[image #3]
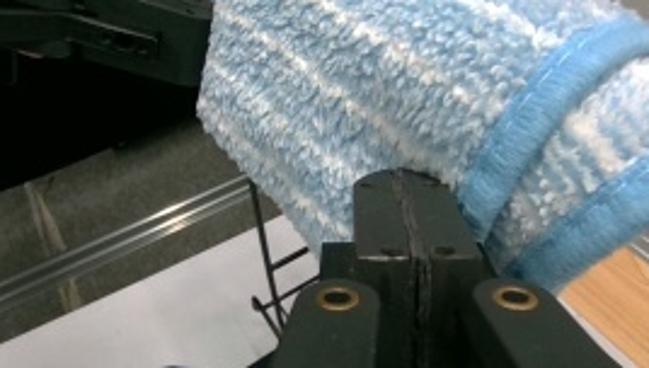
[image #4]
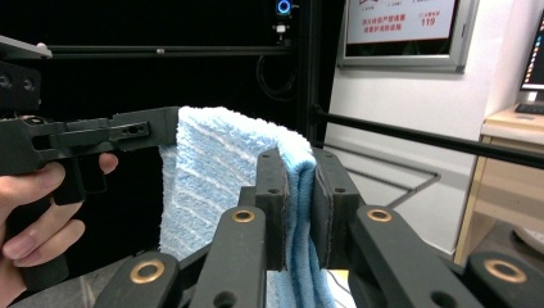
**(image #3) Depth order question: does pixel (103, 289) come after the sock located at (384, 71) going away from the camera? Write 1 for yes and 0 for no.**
1

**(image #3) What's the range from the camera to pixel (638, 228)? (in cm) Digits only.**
7.8

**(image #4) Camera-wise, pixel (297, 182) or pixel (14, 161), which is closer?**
pixel (297, 182)

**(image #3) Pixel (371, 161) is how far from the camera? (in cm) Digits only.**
11.5

